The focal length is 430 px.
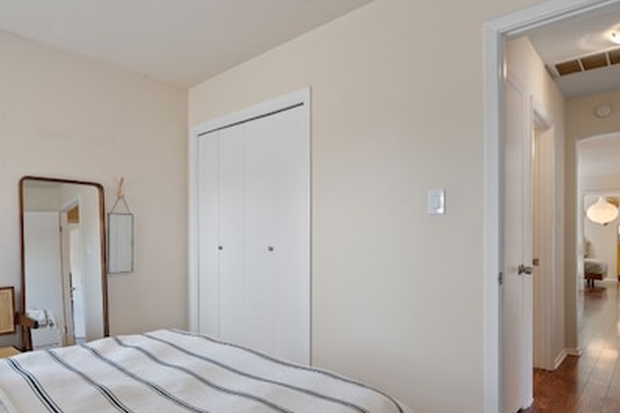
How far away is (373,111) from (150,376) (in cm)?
192

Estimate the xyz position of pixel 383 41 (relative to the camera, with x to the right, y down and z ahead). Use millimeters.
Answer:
(399, -937, 2623)

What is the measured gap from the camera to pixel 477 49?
2301mm

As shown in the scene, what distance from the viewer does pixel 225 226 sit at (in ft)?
11.4

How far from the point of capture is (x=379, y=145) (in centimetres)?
260

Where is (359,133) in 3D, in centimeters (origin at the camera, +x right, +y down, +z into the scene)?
(27, -43, 269)

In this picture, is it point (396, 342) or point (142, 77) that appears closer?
point (396, 342)

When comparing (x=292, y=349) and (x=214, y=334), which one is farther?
(x=214, y=334)

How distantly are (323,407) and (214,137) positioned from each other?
280cm

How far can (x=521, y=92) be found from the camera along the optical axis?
301 centimetres

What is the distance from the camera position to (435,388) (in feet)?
7.51

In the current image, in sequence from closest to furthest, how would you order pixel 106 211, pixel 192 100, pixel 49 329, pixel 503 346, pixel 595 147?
pixel 503 346
pixel 49 329
pixel 106 211
pixel 192 100
pixel 595 147

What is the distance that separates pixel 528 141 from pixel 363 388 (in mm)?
2417

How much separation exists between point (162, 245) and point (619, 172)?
30.4ft

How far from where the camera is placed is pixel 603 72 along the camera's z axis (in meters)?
3.92

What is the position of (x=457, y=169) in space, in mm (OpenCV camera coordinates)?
(723, -178, 2310)

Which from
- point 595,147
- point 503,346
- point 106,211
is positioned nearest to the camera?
point 503,346

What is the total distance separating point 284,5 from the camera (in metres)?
2.64

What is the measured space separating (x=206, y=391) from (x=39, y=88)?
259 centimetres

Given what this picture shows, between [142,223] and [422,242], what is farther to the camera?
[142,223]

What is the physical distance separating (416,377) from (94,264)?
2364 millimetres

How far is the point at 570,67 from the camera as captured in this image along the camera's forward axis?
377 centimetres

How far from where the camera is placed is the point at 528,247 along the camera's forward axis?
3.16 meters
